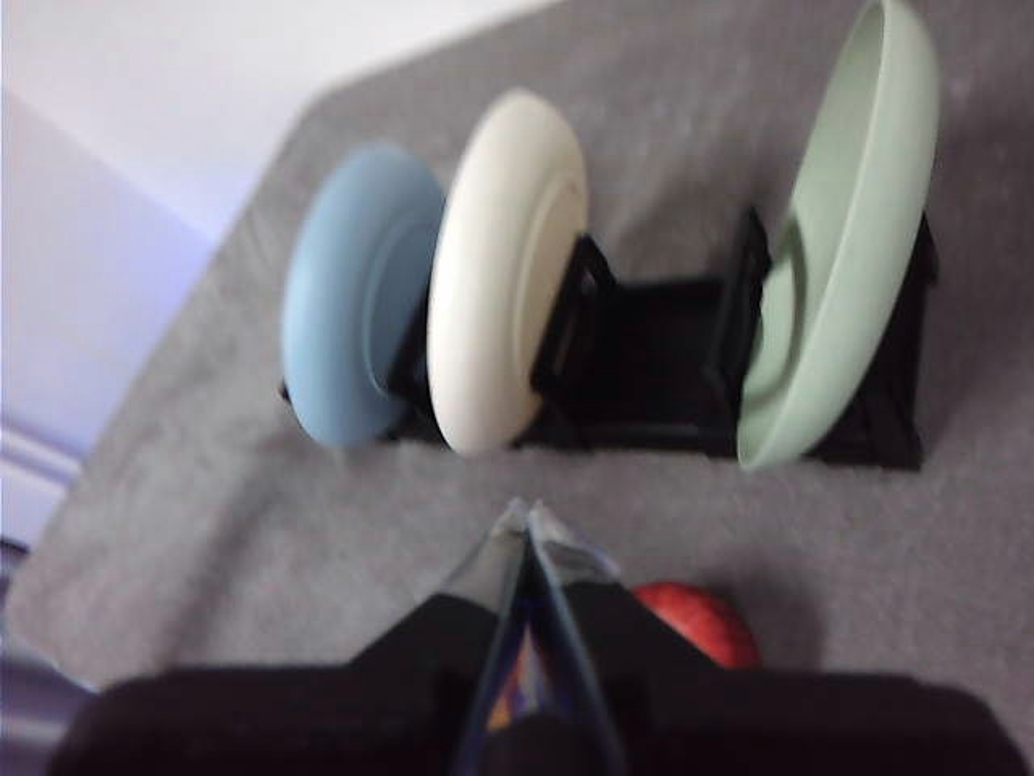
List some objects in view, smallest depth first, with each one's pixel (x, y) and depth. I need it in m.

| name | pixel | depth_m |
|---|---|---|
| white plate | [842, 253] | 0.223 |
| red ball | [705, 619] | 0.294 |
| white plate | [516, 210] | 0.328 |
| blue plate | [361, 265] | 0.424 |

